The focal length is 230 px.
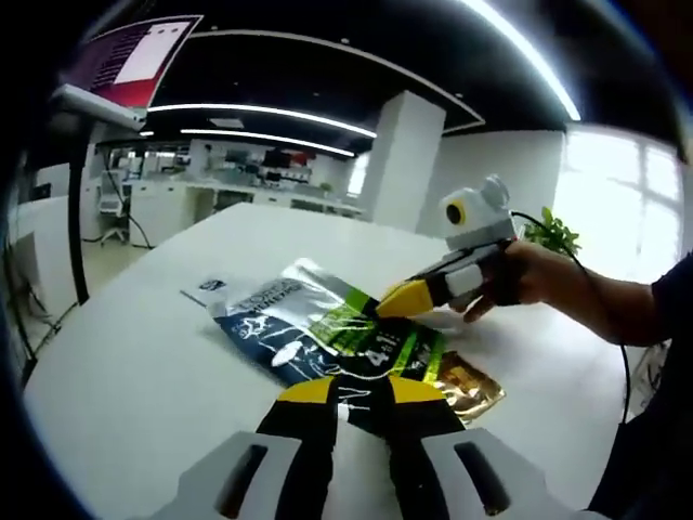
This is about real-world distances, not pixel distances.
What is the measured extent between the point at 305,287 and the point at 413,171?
9.768ft

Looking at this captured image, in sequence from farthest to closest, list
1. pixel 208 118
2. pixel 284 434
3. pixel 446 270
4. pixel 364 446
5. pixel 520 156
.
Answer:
pixel 208 118 > pixel 520 156 > pixel 446 270 > pixel 364 446 > pixel 284 434

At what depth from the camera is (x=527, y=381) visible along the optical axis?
148 mm

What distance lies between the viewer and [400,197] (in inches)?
111.10

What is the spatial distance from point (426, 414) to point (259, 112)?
5434 mm

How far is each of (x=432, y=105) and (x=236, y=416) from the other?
11.637ft

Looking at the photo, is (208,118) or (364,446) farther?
(208,118)

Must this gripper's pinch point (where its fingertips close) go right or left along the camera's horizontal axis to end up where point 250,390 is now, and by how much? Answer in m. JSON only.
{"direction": "left", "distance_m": 0.054}

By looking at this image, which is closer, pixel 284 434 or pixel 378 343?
pixel 284 434

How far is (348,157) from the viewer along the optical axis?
5.23 meters

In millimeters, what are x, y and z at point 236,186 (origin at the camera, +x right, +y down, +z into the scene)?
(-1314, -937, 2125)

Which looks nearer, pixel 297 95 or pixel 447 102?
pixel 447 102

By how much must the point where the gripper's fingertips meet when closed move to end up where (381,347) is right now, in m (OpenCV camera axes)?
(0.020, 0.003, 0.034)

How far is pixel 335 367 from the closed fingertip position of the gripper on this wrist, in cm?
1.5

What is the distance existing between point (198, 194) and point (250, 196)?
2.528ft

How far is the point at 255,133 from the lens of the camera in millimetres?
4329

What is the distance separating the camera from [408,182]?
109.26 inches

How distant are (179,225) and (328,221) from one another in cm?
212.9

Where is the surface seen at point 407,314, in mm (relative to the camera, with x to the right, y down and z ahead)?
(42, 34, 184)

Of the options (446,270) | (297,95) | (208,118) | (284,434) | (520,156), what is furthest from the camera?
(208,118)

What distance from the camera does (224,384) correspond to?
0.322 ft

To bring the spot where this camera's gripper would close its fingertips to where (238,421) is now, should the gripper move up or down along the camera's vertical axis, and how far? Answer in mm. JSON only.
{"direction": "down", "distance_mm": 19}

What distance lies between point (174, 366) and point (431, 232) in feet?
13.36

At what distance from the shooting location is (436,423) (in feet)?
0.21

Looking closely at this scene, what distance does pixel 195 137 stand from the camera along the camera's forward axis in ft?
12.18

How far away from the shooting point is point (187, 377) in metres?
0.09

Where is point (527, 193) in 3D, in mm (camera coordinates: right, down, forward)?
(2112, -983, 2127)
